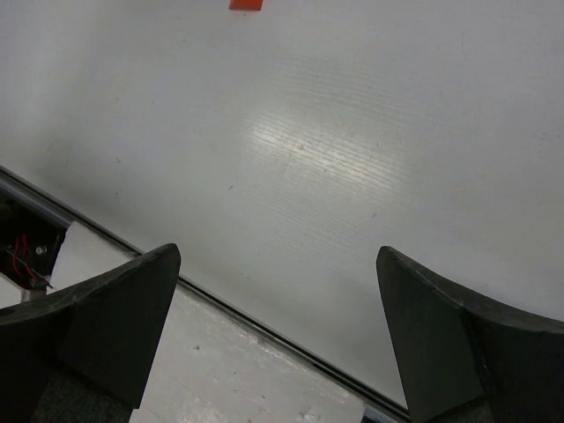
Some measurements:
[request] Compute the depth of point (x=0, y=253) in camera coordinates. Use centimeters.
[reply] 48.8 cm
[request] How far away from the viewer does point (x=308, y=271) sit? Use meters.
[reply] 0.316 m
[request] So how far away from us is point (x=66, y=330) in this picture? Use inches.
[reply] 3.0 in
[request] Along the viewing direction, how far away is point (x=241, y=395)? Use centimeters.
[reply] 33.4 cm
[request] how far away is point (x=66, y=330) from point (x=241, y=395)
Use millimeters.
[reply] 301 mm
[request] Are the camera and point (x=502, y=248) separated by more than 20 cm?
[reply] Yes
